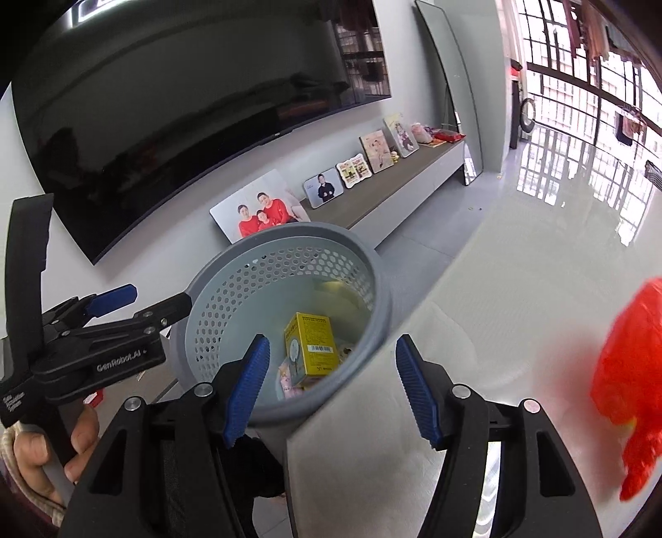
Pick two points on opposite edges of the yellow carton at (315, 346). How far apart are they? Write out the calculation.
Actual size: about 8.5 cm
Edge pixels: (287, 352), (334, 343)
Size in pixels = sqrt((334 - 287)^2 + (352 - 343)^2) = 48 px
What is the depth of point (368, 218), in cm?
95.1
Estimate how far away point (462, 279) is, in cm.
20.4
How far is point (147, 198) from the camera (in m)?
0.548
